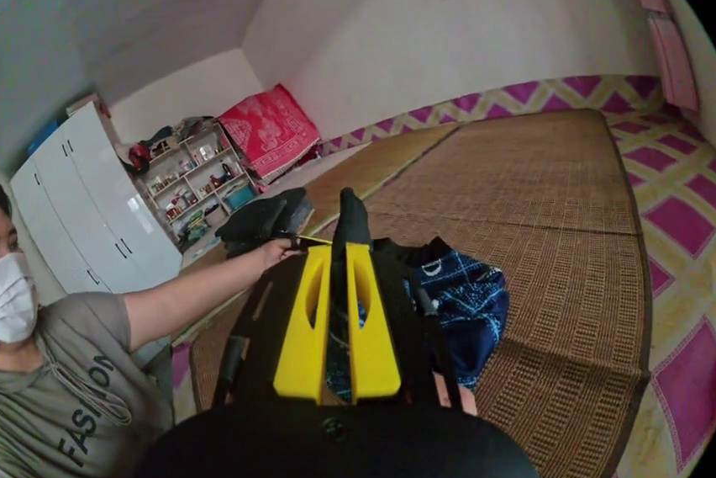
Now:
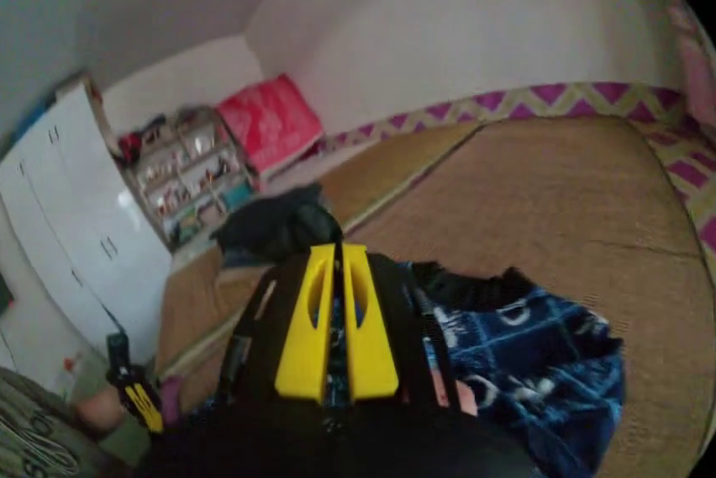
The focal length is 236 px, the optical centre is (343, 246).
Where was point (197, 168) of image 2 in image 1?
[202, 174]
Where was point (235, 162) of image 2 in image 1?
[238, 168]
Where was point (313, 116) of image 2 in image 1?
[310, 123]
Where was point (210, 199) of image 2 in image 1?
[215, 202]
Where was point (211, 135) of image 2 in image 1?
[214, 144]
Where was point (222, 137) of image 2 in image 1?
[224, 145]
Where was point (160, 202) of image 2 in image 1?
[169, 206]
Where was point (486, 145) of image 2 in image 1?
[456, 144]
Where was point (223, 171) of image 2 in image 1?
[227, 176]
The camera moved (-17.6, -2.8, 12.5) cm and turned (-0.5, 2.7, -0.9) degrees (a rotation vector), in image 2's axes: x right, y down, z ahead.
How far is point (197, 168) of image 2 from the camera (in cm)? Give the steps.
In image 1: (202, 174)
Lens distortion: too large to triangulate
Estimated depth ≈ 278.1 cm
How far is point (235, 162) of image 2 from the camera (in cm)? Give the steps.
In image 1: (238, 168)
Lens distortion: too large to triangulate
Estimated depth ≈ 300.3 cm
